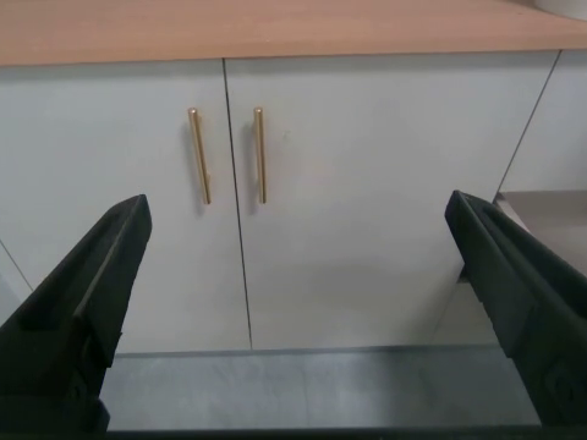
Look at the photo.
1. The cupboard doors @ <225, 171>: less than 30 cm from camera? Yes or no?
No.
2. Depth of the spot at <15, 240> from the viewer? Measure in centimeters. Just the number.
55.6
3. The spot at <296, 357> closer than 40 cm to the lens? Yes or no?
No.
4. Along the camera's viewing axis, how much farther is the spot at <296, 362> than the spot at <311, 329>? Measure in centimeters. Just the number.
14.4
